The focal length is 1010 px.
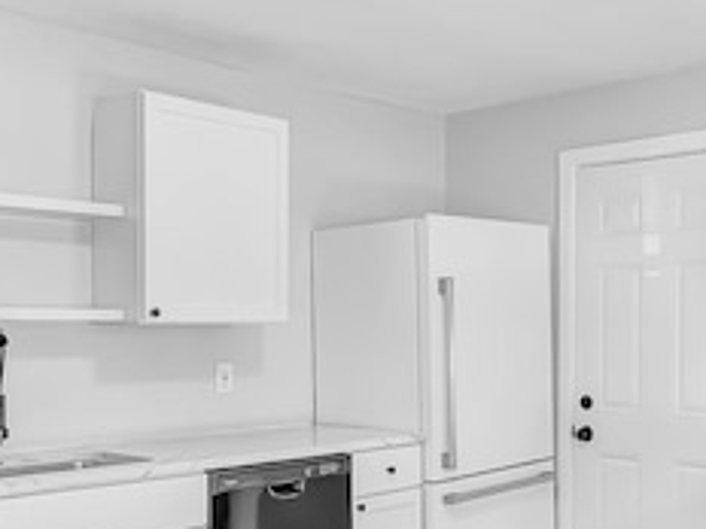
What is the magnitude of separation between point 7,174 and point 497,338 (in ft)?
6.35

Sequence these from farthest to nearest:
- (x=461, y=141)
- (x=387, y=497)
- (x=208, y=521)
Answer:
(x=461, y=141)
(x=387, y=497)
(x=208, y=521)

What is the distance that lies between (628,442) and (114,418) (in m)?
2.07

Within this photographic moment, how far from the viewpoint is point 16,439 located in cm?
336

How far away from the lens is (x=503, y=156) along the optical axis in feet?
15.4

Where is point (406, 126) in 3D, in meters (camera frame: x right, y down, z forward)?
(0.26, -0.64, 4.76)

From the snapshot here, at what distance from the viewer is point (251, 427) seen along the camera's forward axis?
13.3 feet

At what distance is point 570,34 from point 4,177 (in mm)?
1968

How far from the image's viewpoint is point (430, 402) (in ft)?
12.8

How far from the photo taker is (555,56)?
12.6ft

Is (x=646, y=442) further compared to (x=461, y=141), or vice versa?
(x=461, y=141)

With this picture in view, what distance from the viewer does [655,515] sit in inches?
159

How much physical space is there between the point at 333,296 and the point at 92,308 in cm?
108

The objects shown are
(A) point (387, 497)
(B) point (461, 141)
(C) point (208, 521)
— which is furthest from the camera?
(B) point (461, 141)

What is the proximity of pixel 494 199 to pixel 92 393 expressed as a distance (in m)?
2.07

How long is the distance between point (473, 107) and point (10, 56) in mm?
2143

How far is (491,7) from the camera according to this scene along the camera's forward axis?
10.8ft

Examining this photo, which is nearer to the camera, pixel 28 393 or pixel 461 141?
pixel 28 393

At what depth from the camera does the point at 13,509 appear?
2757mm

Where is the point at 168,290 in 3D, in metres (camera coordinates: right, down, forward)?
(-0.60, 0.09, 3.42)

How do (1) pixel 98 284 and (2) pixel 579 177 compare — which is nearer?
(1) pixel 98 284

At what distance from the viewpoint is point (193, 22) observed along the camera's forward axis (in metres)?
3.52

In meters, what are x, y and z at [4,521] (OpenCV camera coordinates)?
(-0.91, 0.68, 2.74)
